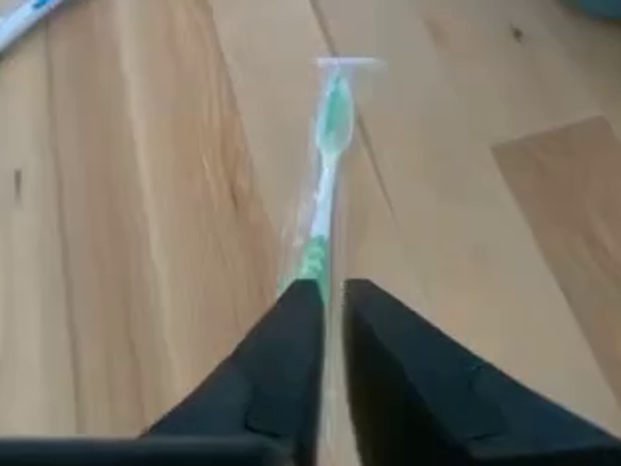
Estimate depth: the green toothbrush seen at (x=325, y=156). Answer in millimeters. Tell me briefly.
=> Estimated at 252 mm.
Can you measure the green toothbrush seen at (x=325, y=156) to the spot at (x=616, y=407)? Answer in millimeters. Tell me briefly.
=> About 130 mm apart.
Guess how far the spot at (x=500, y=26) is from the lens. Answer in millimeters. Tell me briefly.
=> About 276 mm from the camera.
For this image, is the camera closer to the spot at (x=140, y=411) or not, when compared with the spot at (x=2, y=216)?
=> yep
